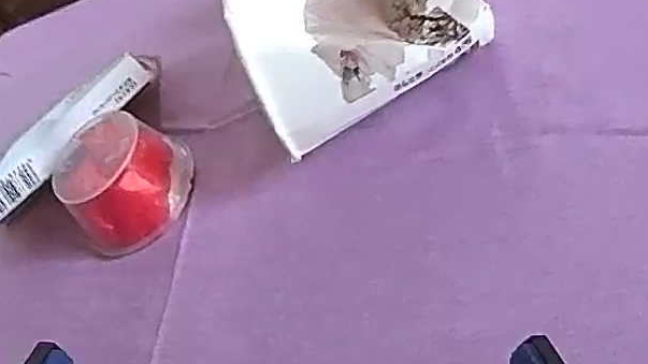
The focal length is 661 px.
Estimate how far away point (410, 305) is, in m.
0.186
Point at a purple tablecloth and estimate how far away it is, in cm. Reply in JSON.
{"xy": [615, 187], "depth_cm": 17.6}
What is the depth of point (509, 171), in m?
0.195
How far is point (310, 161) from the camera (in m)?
0.235
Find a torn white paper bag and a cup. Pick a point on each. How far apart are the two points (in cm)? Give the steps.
Torn white paper bag: pixel (346, 26), depth ~ 22.0 cm
Cup: pixel (126, 187), depth ~ 23.8 cm
Gap across the image ~ 9.7 cm
Depth gap = 23.8 - 22.0 = 1.8 cm
Distance = sqrt(gap across the image**2 + depth gap**2) = sqrt(9.7**2 + 1.8**2) = 9.9 cm
